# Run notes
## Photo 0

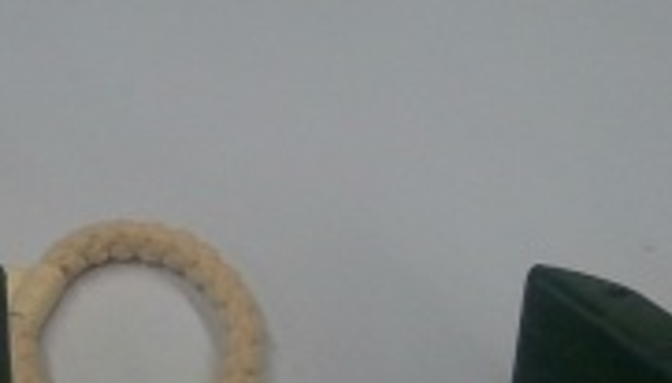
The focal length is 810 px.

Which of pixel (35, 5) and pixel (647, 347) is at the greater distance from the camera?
Pixel (35, 5)
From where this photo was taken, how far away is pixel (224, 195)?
Approximately 7.7 inches
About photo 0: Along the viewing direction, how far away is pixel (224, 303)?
Approximately 6.5 inches
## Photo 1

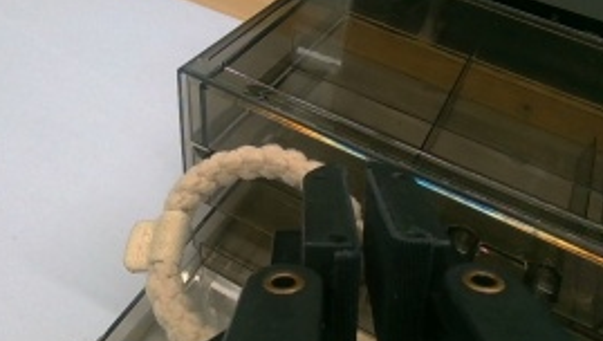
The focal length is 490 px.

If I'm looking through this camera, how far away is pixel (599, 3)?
Approximately 54.6 inches
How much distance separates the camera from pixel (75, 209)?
Approximately 9.4 inches
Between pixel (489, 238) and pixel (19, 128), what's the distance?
Approximately 10.0 inches
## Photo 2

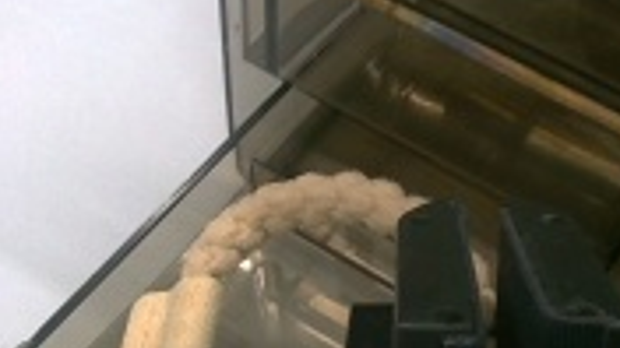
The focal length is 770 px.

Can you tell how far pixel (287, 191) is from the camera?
Approximately 4.3 inches
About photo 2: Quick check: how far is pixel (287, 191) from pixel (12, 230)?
Approximately 3.3 inches
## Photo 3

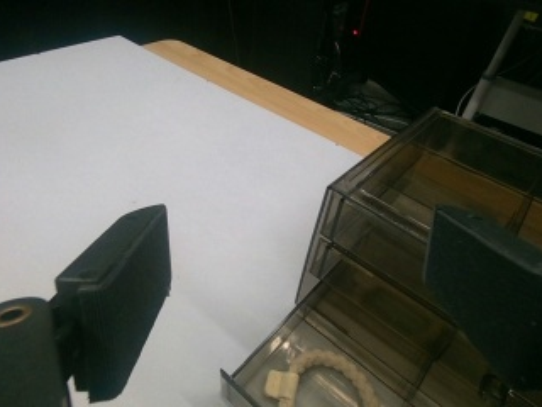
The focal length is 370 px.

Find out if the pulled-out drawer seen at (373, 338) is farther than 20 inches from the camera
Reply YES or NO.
NO
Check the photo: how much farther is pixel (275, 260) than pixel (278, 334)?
Approximately 2.5 inches
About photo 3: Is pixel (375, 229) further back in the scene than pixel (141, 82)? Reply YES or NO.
NO
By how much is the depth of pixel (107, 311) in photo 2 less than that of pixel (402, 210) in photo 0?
1.8 inches
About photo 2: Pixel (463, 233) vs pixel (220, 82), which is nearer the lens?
Pixel (463, 233)
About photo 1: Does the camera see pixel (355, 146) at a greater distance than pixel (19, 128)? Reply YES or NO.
NO
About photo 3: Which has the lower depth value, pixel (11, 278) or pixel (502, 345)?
Pixel (502, 345)
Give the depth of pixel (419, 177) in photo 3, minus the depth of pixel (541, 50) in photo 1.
2.0 inches
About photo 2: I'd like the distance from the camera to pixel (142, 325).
Approximately 4.0 inches
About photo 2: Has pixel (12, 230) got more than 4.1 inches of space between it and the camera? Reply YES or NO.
YES
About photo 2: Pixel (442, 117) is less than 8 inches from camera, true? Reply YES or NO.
YES
